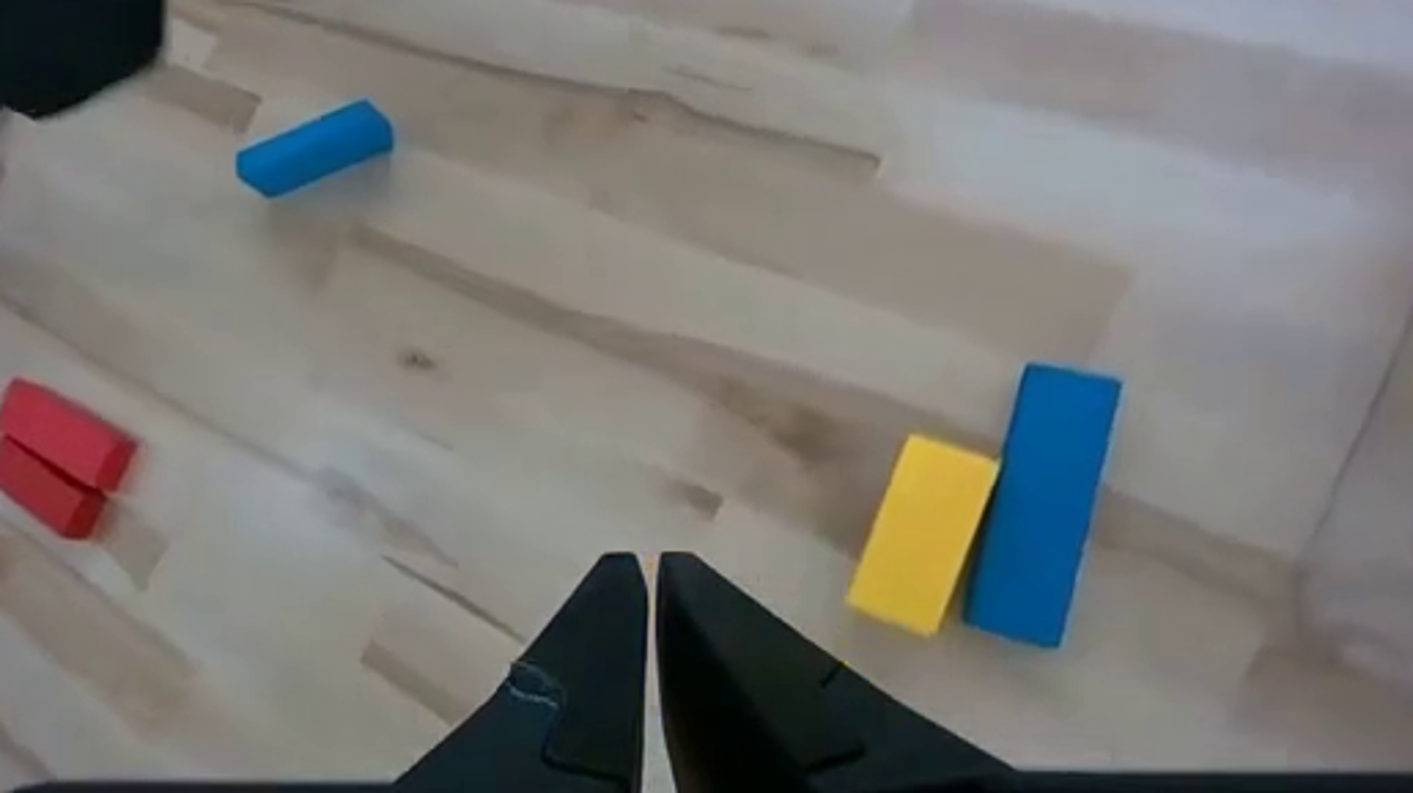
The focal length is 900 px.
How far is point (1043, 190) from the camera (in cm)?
32.1
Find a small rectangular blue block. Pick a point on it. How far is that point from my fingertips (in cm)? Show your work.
Where the fingertips would meet: pixel (669, 599), depth ≈ 10.9 cm
Small rectangular blue block: pixel (1068, 399), depth ≈ 29.1 cm
Forward = object depth − fingertip depth = 29.1 − 10.9 = 18.2 cm
Right of the fingertips ≈ 14.9 cm
Down from the fingertips ≈ -3.4 cm
Straight-line distance = √(forward² + right² + down²) = √(18.2² + 14.9² + (-3.4)²) = 23.8 cm
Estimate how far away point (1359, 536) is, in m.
0.268
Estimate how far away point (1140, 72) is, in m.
0.317
